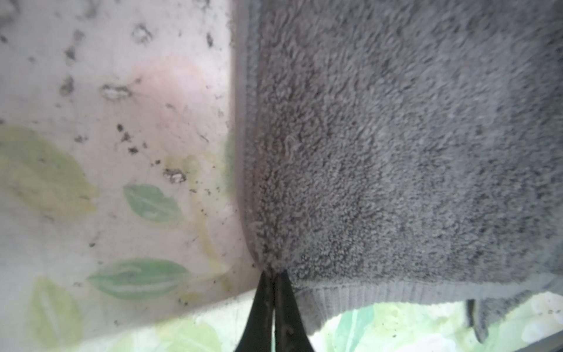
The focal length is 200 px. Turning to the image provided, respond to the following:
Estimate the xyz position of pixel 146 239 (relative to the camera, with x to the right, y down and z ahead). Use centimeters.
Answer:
(-5.2, 2.7, 8.1)

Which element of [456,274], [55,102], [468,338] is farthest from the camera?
[468,338]

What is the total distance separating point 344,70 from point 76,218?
111 mm

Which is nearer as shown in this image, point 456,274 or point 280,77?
point 280,77

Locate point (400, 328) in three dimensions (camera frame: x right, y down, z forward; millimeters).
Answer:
(88, 103, 137)

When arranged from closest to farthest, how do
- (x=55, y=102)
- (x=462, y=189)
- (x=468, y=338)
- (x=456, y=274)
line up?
1. (x=55, y=102)
2. (x=462, y=189)
3. (x=456, y=274)
4. (x=468, y=338)

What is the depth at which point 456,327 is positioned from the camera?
0.154 m

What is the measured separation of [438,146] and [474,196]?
0.034 m

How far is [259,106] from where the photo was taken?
7.9 centimetres

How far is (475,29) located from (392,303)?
0.141 m

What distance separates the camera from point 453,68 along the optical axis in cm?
7.5

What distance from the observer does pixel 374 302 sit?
118 millimetres

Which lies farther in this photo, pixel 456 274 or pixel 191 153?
pixel 456 274

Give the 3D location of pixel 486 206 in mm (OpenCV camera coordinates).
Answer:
(102, 17, 95)

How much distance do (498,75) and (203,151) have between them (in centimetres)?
12.1

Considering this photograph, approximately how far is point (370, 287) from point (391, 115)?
9.0cm

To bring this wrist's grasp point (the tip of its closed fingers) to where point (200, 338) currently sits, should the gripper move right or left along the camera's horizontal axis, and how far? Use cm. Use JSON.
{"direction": "left", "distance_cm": 3.6}

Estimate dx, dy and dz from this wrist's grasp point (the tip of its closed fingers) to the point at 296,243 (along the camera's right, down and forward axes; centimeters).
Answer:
(1.1, -1.8, 0.2)

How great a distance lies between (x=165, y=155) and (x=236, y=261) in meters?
0.054

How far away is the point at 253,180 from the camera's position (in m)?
0.086

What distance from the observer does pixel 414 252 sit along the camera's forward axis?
0.103m

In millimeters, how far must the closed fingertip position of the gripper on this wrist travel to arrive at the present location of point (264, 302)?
23

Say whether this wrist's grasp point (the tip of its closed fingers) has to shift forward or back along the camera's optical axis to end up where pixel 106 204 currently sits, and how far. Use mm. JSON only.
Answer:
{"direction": "back", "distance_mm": 20}

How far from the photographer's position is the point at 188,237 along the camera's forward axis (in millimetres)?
85

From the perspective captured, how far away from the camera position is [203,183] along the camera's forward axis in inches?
3.20

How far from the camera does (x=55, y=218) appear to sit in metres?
0.072

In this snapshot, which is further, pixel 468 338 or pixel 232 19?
pixel 468 338
